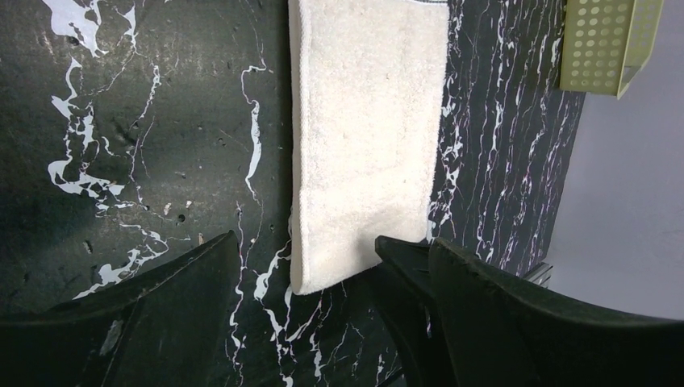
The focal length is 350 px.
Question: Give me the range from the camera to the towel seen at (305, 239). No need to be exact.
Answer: 24 centimetres, roughly.

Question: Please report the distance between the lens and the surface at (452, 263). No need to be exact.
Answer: Close to 12 centimetres.

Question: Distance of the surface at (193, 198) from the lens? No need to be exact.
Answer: I'd say 20 centimetres.

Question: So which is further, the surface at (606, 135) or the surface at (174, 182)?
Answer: The surface at (606, 135).

